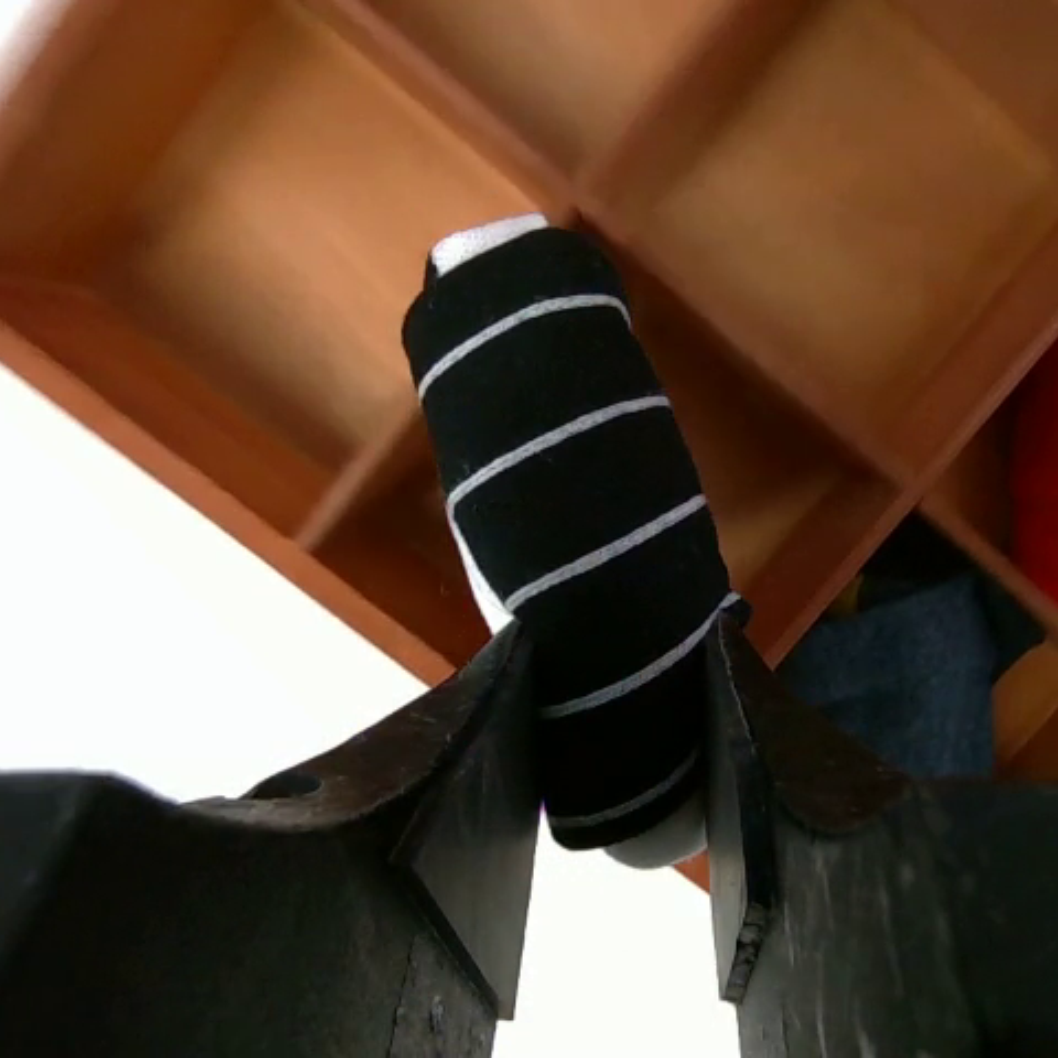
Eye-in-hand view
Question: In the real world, how wide is the striped sock near (578,508) (centimetres)?
Answer: 3.8cm

Question: If you measured the striped sock near (578,508) with a tape, what would you get along its longest side (centimetres)?
Answer: 10.2cm

